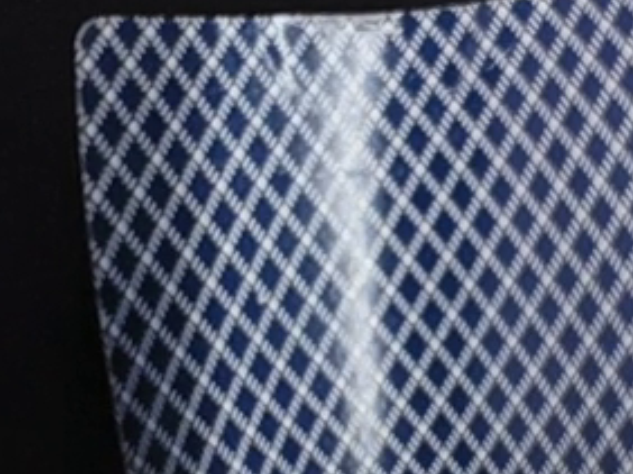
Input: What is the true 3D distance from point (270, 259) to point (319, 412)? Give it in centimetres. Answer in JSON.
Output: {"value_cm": 1.4}
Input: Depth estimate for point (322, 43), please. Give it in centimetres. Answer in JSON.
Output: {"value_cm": 7.0}
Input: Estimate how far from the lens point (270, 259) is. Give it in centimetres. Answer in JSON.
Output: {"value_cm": 6.7}
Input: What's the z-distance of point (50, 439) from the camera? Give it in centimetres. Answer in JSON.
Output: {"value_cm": 15.3}
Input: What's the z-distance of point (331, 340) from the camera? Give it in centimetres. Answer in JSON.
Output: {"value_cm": 6.6}
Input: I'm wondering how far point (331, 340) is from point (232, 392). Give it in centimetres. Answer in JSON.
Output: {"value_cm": 1.0}
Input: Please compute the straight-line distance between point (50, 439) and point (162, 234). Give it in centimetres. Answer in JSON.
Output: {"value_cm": 10.5}
